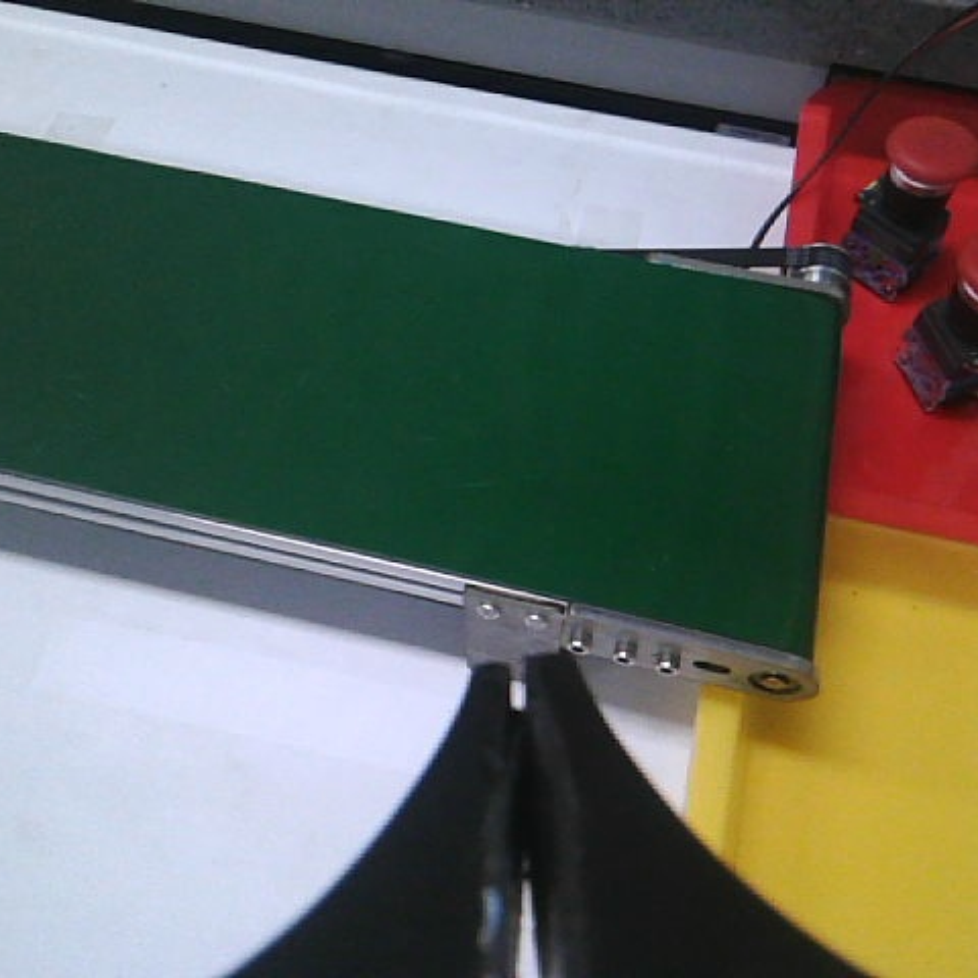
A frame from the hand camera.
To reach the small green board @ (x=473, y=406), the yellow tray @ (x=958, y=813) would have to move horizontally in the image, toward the left.
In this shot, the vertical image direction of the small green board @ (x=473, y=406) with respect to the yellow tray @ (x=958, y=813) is up.
